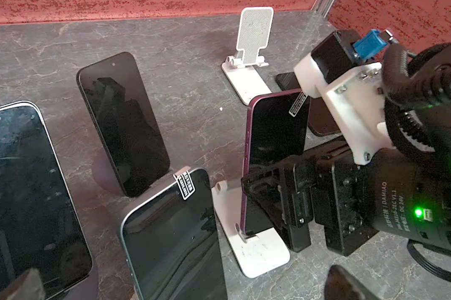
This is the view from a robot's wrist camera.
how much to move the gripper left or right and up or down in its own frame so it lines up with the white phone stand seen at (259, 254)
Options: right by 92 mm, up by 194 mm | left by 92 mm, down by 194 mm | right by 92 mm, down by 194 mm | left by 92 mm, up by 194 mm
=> right by 92 mm, down by 194 mm
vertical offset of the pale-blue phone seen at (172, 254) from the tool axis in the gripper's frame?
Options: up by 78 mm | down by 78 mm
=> down by 78 mm
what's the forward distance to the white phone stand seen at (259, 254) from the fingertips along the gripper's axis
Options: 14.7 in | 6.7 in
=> 6.7 in
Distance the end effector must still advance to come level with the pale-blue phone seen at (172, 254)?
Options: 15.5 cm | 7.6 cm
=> 7.6 cm
